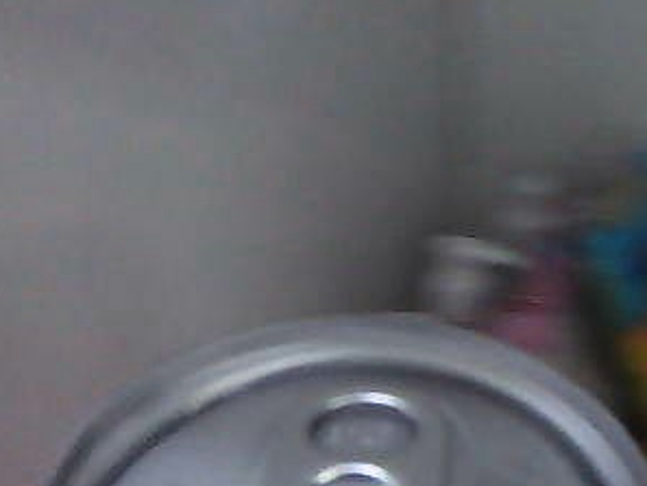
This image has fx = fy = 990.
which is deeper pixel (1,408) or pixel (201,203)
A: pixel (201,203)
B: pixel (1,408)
A: pixel (201,203)
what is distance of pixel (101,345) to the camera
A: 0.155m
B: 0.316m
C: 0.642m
B: 0.316m
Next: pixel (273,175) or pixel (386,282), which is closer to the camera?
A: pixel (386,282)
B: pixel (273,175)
B: pixel (273,175)
